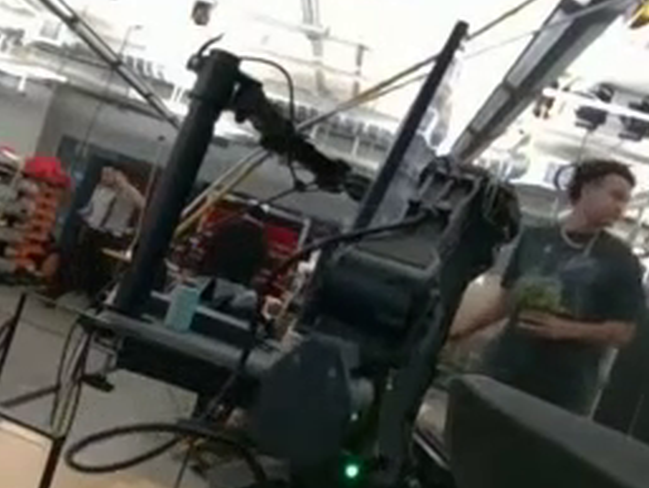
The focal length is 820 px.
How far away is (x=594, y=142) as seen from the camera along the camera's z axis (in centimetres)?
430.4

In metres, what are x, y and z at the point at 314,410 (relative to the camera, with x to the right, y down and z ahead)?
(-0.008, 0.101, 0.502)

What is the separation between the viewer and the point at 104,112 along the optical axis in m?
4.15

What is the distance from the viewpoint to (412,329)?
509 mm

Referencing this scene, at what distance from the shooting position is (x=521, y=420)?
0.311 ft

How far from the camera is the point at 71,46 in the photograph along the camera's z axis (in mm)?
4091

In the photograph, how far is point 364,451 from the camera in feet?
1.69

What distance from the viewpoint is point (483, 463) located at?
10.2cm

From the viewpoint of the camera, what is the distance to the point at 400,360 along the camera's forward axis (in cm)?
51.1

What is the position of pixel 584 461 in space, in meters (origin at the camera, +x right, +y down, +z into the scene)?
(0.024, 0.021, 0.086)

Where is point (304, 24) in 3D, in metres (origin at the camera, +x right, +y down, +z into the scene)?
(-0.114, -1.064, 4.063)

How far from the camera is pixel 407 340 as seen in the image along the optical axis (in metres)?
0.51
